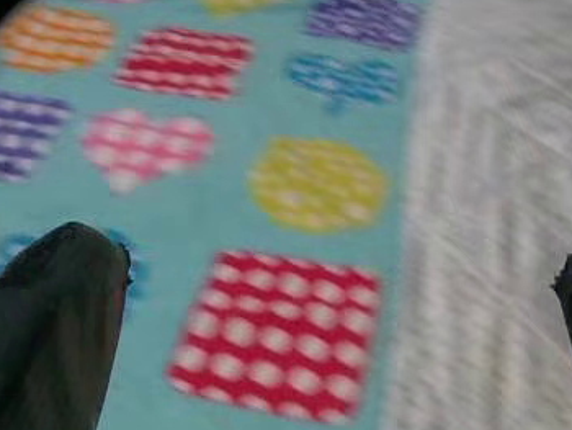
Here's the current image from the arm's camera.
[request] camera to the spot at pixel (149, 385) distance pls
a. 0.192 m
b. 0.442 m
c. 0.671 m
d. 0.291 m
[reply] b.
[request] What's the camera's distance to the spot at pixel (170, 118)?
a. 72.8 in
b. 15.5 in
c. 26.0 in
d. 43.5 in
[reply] c.
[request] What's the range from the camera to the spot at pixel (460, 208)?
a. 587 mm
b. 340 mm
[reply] a.
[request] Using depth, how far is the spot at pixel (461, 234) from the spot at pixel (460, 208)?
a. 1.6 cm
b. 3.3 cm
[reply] b.
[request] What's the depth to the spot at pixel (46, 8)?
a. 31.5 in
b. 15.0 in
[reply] a.
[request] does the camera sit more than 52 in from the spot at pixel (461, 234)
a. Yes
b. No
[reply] b.
